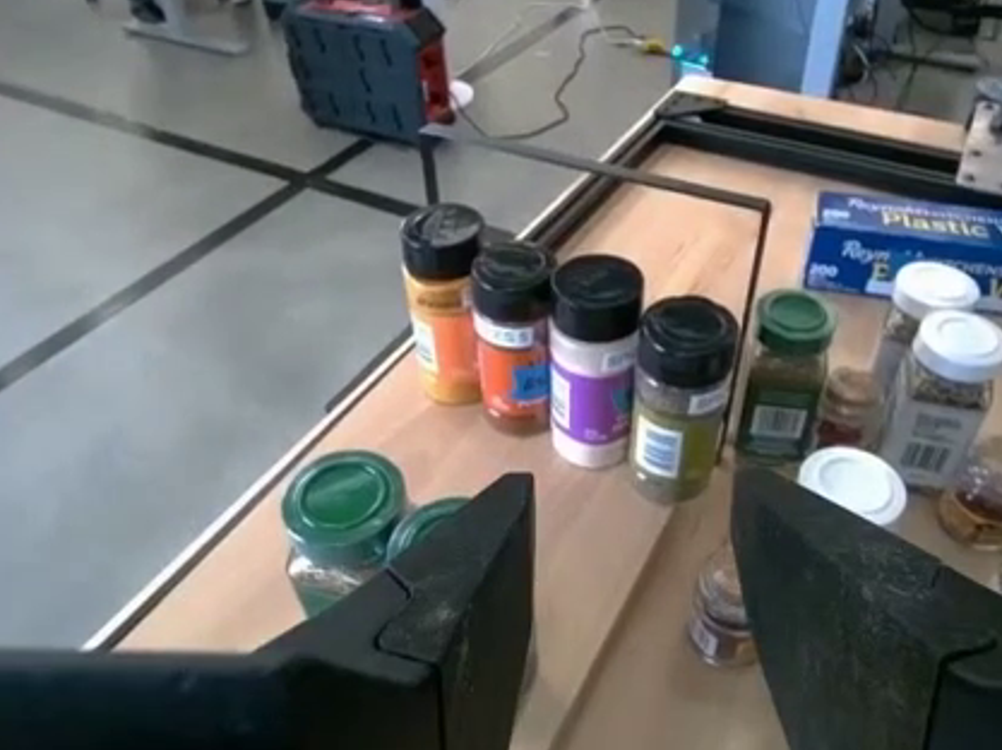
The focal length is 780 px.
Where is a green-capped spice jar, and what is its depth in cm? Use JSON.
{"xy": [344, 501], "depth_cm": 27.8}
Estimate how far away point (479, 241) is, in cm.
40.3
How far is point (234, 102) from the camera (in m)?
2.910
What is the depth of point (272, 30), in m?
3.475
